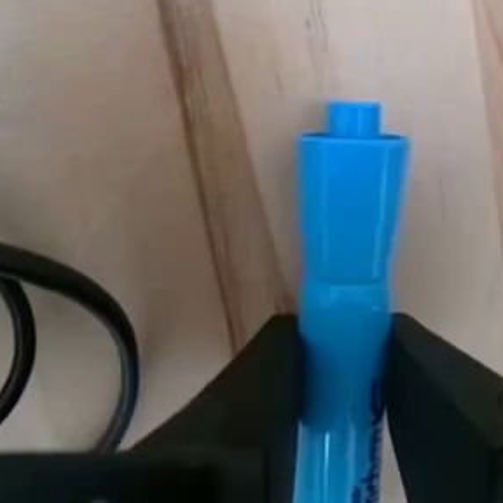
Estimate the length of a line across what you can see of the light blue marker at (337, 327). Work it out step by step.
Real size ≈ 1.5 cm
Opposite edges: (298, 327), (387, 329)
Size in pixels = √((387 − 298)² + (329 − 327)²) = 89 px
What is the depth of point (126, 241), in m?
0.097
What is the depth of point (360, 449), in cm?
9.6
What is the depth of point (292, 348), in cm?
9.0
